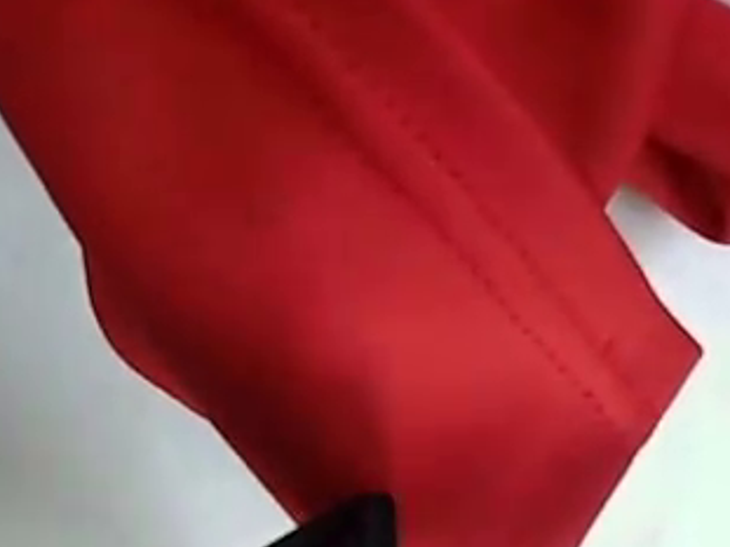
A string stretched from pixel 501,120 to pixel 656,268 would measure 4.3 cm.
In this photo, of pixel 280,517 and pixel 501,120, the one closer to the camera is pixel 501,120.
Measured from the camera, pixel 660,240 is 14.7 cm away.
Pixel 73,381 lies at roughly 16.8 cm from the camera.
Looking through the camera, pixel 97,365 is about 16.6 cm away.
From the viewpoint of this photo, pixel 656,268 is 14.9 cm away.
